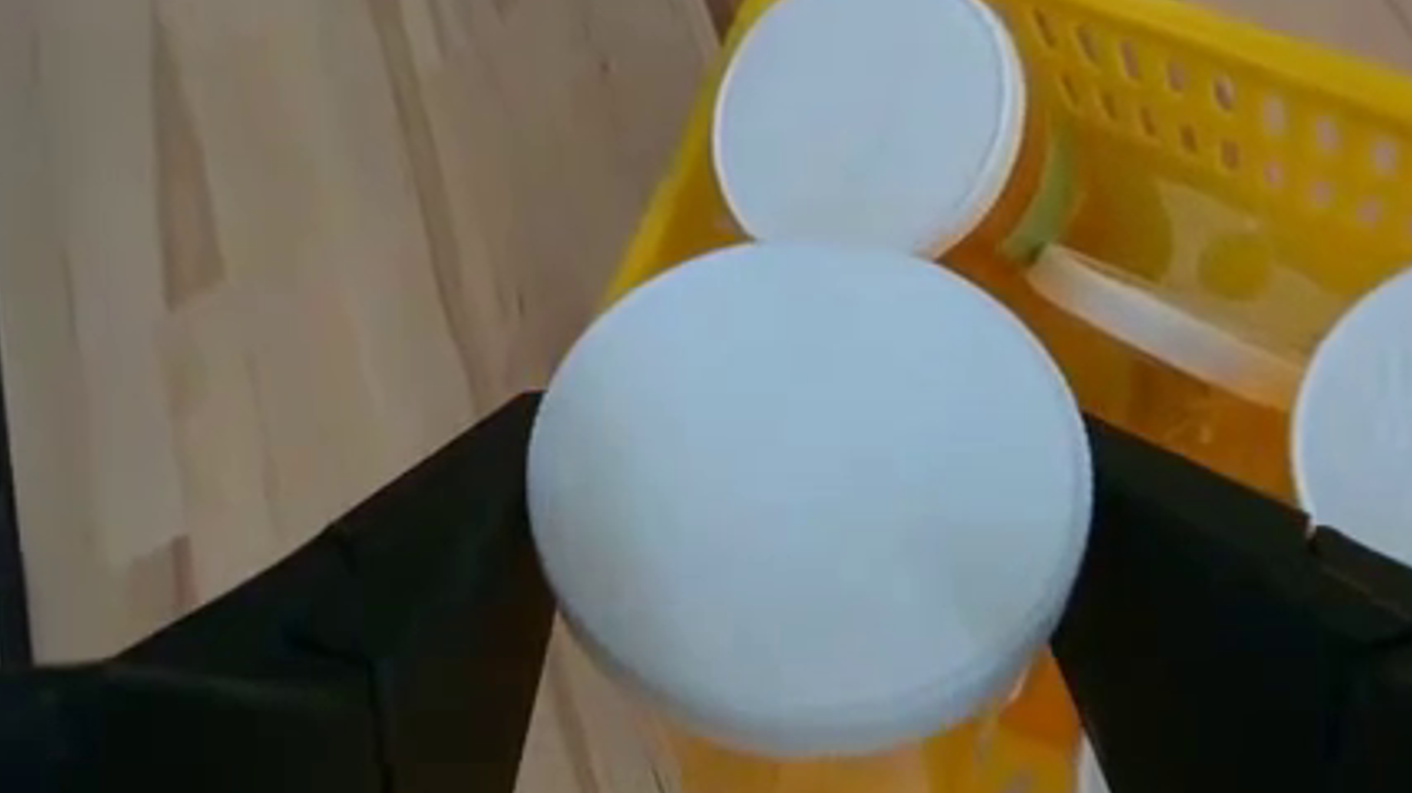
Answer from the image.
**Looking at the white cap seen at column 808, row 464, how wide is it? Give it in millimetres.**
43mm

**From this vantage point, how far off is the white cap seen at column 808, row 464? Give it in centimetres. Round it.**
8cm

